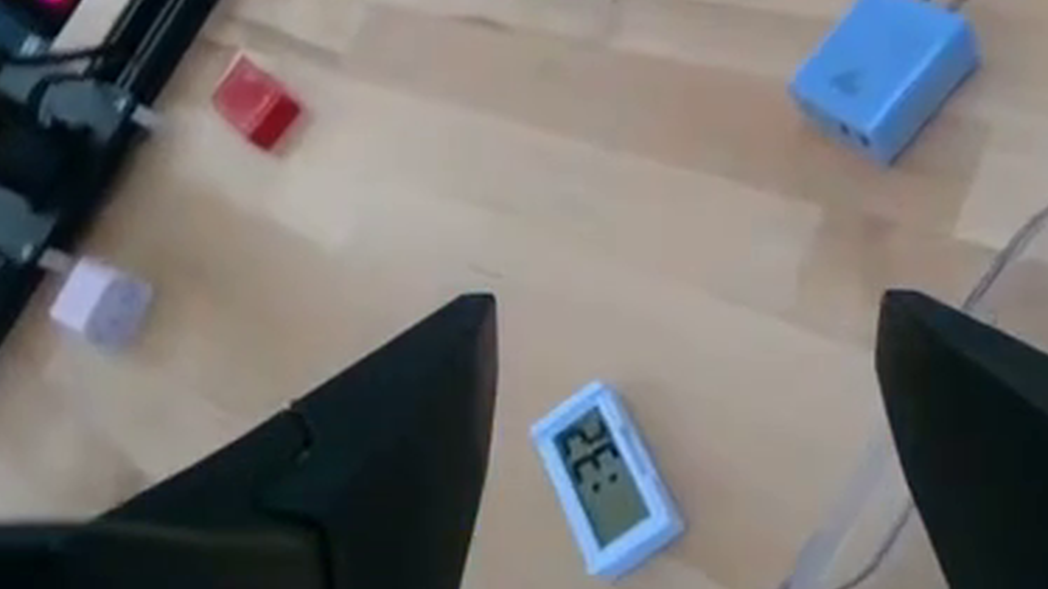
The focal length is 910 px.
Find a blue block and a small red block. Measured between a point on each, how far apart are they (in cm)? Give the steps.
Blue block: at (892, 60), depth: about 33.2 cm
Small red block: at (259, 107), depth: about 53.3 cm
Offset in the image plane: about 30.9 cm
Depth offset = 53.3 - 33.2 = 20.1 cm
Distance = sqrt(offset in the image plane^2 + depth offset^2) = sqrt(30.9^2 + 20.1^2) = 36.9 cm
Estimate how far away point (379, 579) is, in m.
0.068
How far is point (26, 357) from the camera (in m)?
0.563
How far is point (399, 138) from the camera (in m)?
0.485
